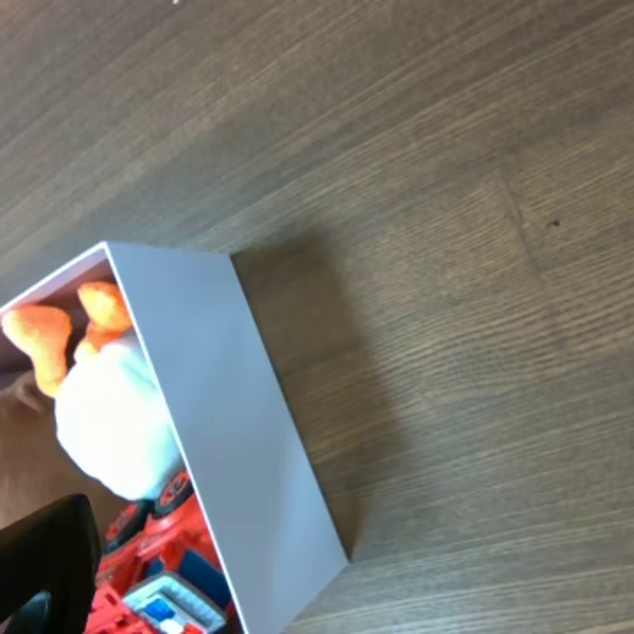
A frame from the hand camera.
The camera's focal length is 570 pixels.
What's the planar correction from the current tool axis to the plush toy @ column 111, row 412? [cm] The in-plane displacement from the gripper axis to the plush toy @ column 111, row 412 amounts to 13.7 cm to the left and 9.1 cm down.
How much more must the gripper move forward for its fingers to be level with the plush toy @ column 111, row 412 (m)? Only counting the approach direction, the plush toy @ column 111, row 412 is forward of the fingertip plane by 0.164 m.
